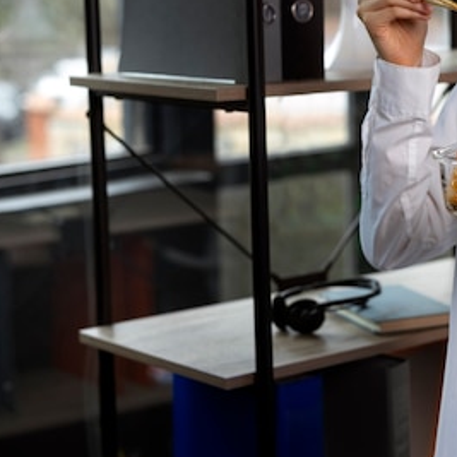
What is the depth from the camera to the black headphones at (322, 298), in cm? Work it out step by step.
Edge pixels: (272, 312), (380, 294)
True size parallel to the image plane ~ 15.5 cm
Apparent size = sqrt((380 - 272)**2 + (312 - 294)**2) = 109 px
Focal length ~ 1540 px
Distance = focal length * true size / apparent size = 1540 * 15.5 / 109 = 219.0 cm
